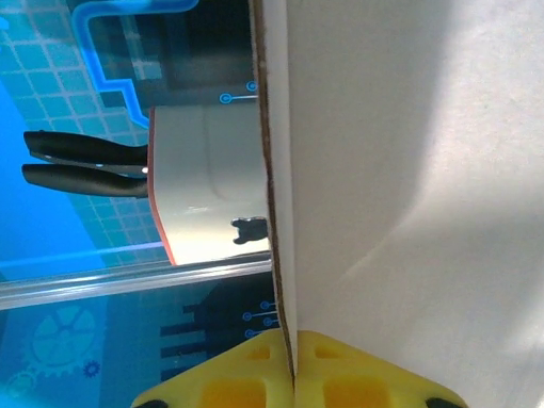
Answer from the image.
What's the camera's distance to the spot at column 132, row 237? -> About 81.1 cm
What's the distance to the spot at column 3, row 141 from the camera position? -> About 60.1 cm
What distance is the spot at column 259, row 162 from the camera at? -> About 37.5 cm
For the spot at column 61, row 116 and the spot at column 160, row 175, whose distance to the camera is larger? -> The spot at column 61, row 116
Checking: how far is the spot at column 110, row 179 from my camera right now? -> About 40.2 cm
